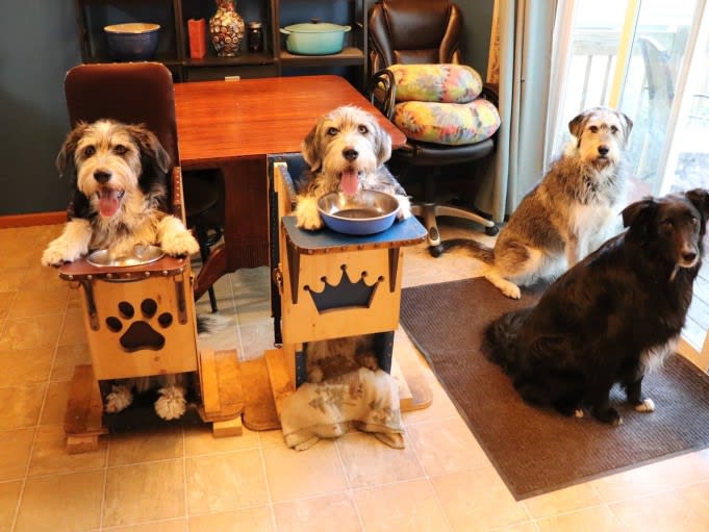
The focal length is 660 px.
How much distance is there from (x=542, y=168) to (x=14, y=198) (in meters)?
3.05

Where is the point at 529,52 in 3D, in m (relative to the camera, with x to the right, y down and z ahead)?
(0.92, -1.12, 3.44)

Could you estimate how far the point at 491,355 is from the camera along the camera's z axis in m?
2.77

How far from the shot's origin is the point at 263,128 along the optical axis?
9.26 feet

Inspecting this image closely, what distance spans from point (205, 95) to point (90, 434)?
171 cm

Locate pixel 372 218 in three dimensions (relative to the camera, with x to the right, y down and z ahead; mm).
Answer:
(53, -144, 1980)

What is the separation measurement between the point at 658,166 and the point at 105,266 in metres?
2.46

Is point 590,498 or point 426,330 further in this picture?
point 426,330

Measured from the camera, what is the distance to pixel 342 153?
2091 millimetres

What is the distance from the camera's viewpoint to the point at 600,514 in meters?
2.08

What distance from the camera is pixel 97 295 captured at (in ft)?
6.64

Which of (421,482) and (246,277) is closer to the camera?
(421,482)

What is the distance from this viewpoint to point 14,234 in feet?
12.4

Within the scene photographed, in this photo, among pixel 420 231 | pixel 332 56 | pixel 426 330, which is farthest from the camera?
pixel 332 56

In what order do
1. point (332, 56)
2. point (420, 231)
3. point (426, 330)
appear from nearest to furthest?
point (420, 231), point (426, 330), point (332, 56)

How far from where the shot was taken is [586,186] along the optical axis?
115 inches

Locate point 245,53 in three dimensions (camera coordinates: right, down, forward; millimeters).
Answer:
(-625, -1215, 3780)

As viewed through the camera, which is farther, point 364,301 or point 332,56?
point 332,56

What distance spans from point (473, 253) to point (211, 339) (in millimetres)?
1460

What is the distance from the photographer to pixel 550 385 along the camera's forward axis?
96.0 inches

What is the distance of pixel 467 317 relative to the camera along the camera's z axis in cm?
307

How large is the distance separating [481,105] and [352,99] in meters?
0.79

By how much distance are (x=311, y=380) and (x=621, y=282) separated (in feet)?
3.69
